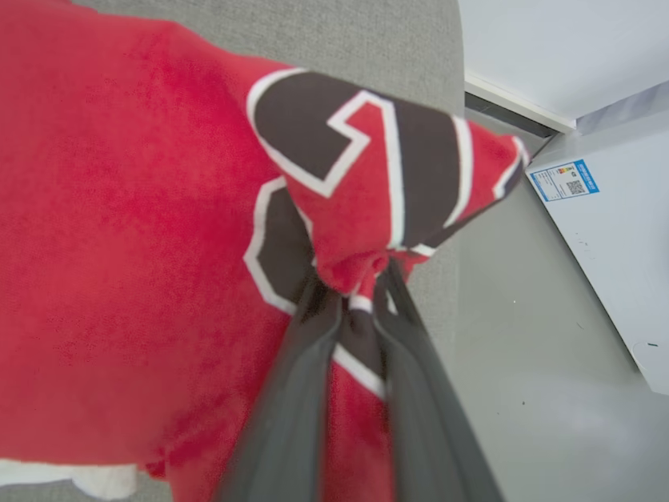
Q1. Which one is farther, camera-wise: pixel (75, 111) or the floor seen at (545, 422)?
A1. the floor seen at (545, 422)

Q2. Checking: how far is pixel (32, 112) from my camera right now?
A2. approx. 12.2 cm

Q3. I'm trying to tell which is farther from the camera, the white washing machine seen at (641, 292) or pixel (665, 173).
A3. the white washing machine seen at (641, 292)

